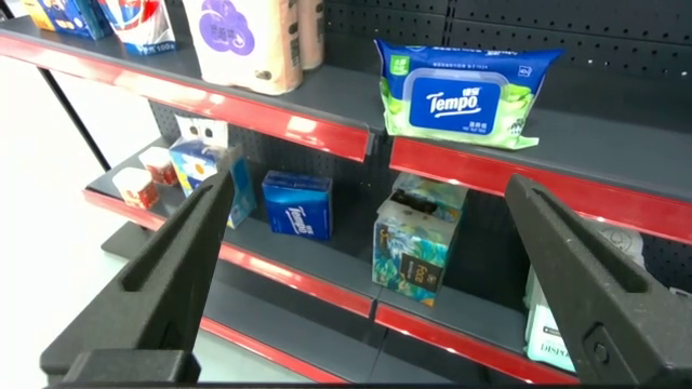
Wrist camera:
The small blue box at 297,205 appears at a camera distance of 76 centimetres.
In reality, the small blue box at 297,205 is 14 centimetres wide.
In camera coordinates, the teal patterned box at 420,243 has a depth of 60 centimetres.
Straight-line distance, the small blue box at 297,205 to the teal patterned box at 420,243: 28 centimetres.
